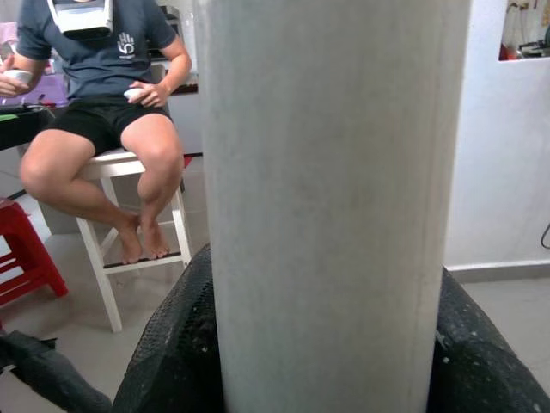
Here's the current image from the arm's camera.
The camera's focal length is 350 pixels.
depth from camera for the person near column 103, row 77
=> About 1.129 m.
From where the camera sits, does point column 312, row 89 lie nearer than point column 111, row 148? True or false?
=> True.
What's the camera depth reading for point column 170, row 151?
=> About 1.069 m.
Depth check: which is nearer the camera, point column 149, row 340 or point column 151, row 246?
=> Point column 149, row 340.
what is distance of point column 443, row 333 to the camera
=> About 0.061 m.
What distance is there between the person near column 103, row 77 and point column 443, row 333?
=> About 1.296 m.
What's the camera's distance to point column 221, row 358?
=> About 0.061 m.
